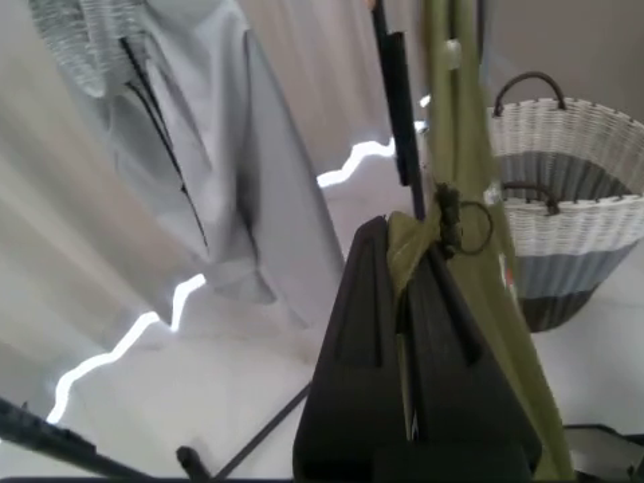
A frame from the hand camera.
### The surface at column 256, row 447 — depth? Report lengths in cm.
roughly 102.6 centimeters

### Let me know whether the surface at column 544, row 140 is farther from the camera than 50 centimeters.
yes

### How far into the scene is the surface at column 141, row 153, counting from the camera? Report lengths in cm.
roughly 54.0 centimeters

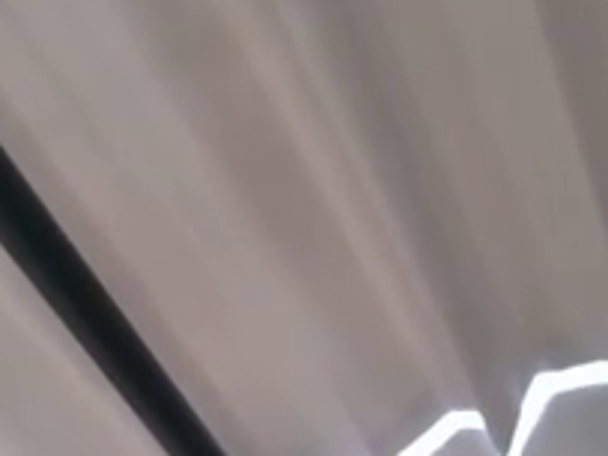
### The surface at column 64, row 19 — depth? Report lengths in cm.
roughly 92.3 centimeters

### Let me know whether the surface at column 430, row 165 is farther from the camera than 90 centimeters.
yes

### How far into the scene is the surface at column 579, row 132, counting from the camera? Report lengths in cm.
roughly 114.1 centimeters

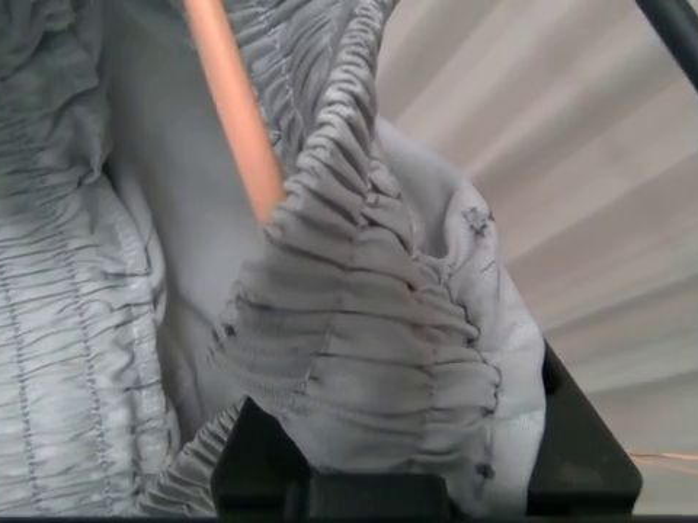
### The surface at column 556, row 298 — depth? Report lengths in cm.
roughly 115.1 centimeters

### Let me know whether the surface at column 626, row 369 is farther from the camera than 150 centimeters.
no

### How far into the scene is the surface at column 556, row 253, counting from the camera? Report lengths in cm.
roughly 111.7 centimeters

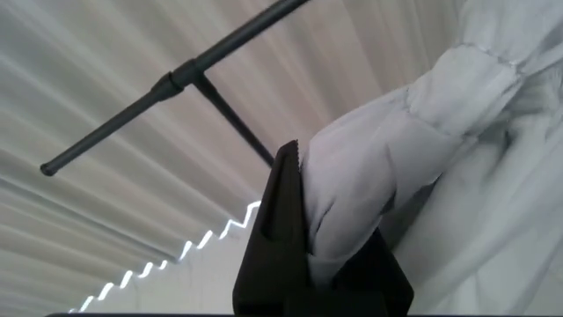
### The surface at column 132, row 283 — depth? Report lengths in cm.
roughly 188.0 centimeters

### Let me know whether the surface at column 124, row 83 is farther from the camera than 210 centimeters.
no

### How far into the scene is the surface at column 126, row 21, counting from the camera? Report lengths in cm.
roughly 89.9 centimeters

